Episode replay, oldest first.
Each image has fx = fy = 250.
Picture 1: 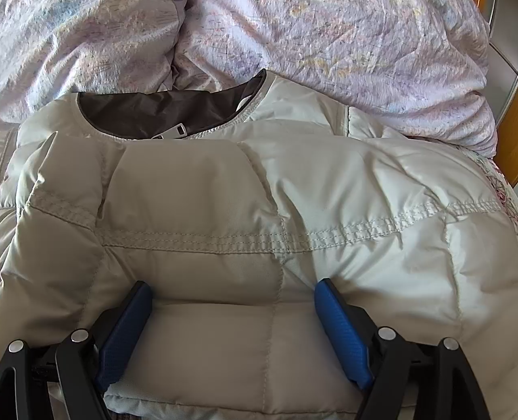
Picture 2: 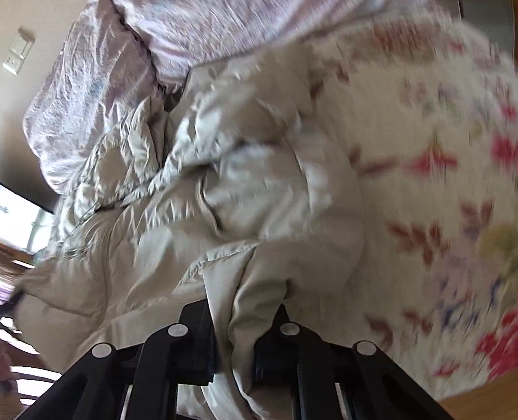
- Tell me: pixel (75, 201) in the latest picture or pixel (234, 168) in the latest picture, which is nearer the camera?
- Pixel (234, 168) in the latest picture sits closer.
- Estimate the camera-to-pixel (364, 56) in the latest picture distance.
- I'd estimate 267 millimeters.
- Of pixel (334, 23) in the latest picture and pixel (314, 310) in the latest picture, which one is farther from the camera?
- Pixel (334, 23) in the latest picture is further.
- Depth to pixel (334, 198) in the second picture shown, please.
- 157 millimeters.
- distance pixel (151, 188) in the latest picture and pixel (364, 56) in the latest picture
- Roughly 332 millimeters in a straight line.
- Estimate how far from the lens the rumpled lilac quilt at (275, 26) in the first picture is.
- Close to 212 millimeters.
